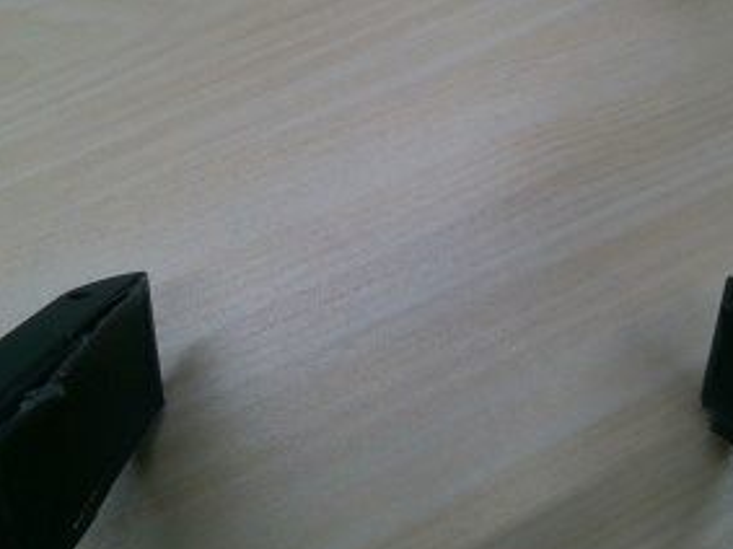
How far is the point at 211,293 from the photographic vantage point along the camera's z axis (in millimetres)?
107

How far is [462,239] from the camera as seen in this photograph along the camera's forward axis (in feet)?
0.359

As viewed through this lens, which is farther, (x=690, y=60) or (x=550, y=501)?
(x=690, y=60)

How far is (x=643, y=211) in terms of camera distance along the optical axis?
11.0cm

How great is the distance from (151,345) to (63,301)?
0.014 m

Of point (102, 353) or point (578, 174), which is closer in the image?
point (102, 353)

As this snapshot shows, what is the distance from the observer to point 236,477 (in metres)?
0.093

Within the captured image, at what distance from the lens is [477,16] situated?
135 millimetres

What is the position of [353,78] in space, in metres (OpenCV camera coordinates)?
(-0.003, -0.045, 0.128)

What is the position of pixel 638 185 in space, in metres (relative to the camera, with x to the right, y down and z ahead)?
(0.056, -0.018, 0.113)

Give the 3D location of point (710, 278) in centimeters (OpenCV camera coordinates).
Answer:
(6.5, 0.1, 10.4)

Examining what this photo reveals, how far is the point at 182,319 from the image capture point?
0.105m

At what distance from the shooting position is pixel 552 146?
118 mm

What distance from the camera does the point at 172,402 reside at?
0.322ft

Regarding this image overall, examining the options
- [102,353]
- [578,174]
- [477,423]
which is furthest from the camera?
[578,174]

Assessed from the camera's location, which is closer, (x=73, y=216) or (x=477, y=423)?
(x=477, y=423)

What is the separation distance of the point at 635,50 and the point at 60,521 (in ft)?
0.467

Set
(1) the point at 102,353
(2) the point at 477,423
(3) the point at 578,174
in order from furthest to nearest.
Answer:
(3) the point at 578,174 → (2) the point at 477,423 → (1) the point at 102,353

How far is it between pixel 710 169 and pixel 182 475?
117 millimetres

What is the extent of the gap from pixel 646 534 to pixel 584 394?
23mm

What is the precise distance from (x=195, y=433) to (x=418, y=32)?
0.334ft

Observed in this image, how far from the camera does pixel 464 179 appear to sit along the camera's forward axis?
0.378 ft

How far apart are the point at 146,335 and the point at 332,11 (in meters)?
0.095
